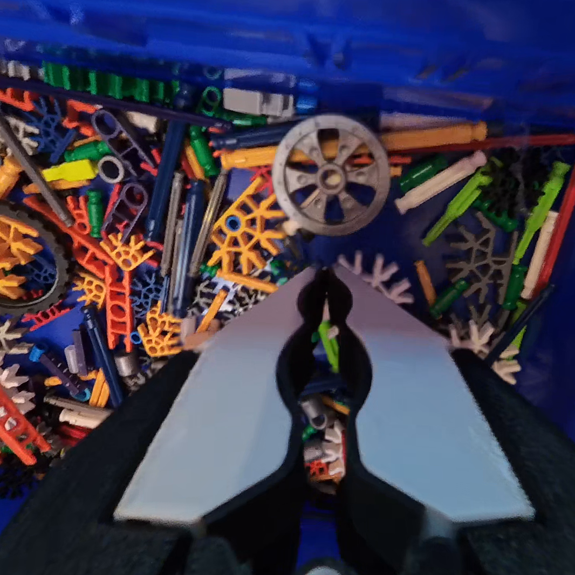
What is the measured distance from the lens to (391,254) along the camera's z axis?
0.536 ft

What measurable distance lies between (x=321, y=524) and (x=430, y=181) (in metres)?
0.162

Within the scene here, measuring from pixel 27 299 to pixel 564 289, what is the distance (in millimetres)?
202

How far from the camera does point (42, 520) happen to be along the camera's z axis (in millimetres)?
65

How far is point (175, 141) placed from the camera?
0.152 metres

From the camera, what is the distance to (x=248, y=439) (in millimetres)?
75

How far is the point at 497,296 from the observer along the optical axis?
157 mm

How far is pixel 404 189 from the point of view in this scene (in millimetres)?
150

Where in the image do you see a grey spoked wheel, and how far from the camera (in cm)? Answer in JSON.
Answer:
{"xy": [330, 182], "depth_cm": 14.5}

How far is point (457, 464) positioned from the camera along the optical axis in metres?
0.066

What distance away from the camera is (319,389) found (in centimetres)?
17.8

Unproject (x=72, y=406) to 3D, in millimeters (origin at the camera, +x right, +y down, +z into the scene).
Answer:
(-95, 55, 204)

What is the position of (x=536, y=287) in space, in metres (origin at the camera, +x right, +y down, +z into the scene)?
(0.093, 0.000, 0.152)
